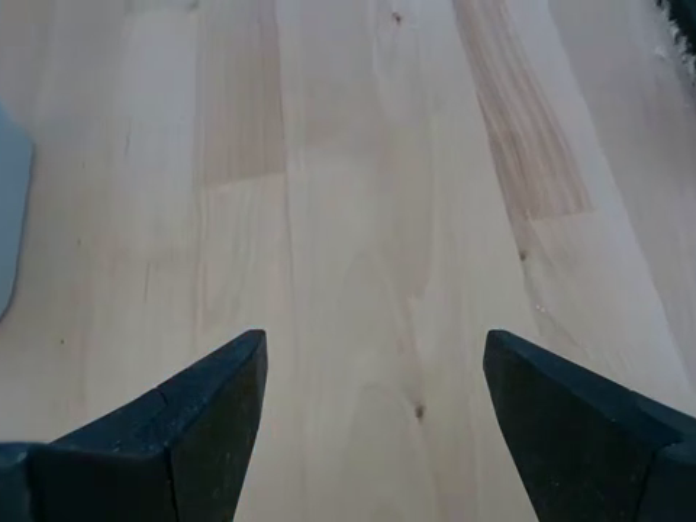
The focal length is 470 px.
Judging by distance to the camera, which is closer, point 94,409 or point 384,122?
point 94,409

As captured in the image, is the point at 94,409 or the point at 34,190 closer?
the point at 94,409

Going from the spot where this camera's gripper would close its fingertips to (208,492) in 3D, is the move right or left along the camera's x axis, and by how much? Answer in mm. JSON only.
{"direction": "left", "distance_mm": 28}

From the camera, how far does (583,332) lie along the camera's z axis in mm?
181

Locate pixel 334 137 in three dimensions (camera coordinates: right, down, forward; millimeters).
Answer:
(-7, -60, 227)

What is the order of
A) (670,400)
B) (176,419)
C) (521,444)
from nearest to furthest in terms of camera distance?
(176,419) → (521,444) → (670,400)

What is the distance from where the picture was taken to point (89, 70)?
0.862ft

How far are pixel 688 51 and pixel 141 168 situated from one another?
0.883ft

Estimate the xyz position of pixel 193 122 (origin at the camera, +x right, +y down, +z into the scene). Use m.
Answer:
(-0.080, -0.072, 0.240)

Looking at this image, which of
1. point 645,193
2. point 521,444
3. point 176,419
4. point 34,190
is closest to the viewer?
point 176,419

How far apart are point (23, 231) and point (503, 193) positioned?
0.230m

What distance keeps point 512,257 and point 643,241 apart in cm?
5.2

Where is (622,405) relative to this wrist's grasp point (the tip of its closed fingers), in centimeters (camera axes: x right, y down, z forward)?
(3.4, 0.1, -4.0)

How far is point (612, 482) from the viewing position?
6.5cm

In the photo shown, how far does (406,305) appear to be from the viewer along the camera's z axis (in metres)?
0.192

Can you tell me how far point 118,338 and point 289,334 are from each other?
0.250ft

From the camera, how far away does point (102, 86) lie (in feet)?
0.843

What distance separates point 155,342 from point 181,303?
0.020m

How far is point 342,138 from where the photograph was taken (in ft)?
0.742

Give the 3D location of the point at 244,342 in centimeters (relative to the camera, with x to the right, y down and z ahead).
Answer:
(-2.1, 1.7, 9.6)

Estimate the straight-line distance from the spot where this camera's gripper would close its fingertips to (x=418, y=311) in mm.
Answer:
84

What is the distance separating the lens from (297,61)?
24.8 cm

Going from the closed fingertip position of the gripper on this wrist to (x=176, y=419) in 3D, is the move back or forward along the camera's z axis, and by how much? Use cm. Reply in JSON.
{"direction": "back", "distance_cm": 4.7}

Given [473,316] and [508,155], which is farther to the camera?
[508,155]

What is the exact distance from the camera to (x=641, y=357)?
6.93 inches

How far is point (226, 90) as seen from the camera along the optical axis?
24.6cm

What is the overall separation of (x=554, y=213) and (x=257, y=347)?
15.4cm
